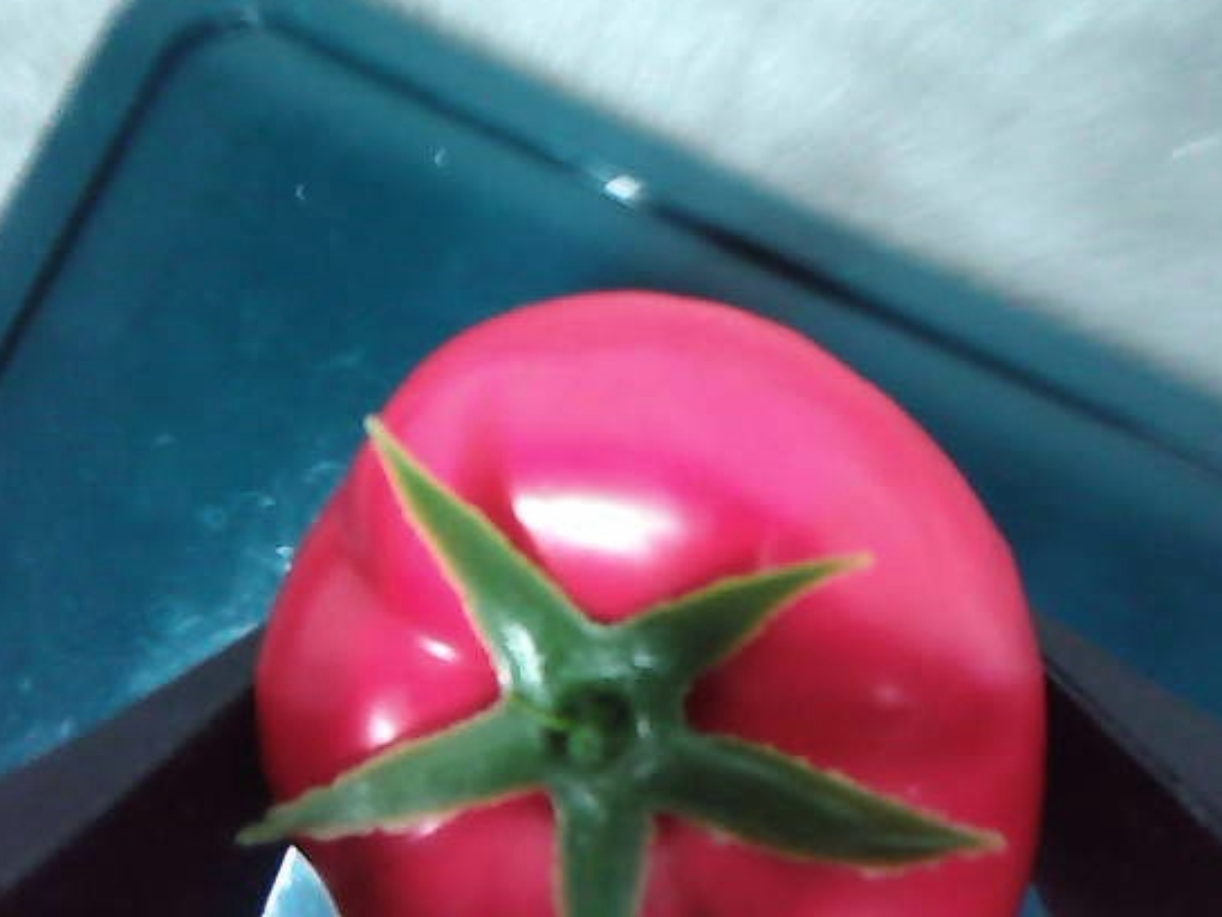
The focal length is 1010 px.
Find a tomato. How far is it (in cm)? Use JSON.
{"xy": [662, 447], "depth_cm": 8.8}
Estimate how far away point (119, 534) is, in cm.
17.2
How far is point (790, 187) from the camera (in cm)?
17.7
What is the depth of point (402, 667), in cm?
8.7
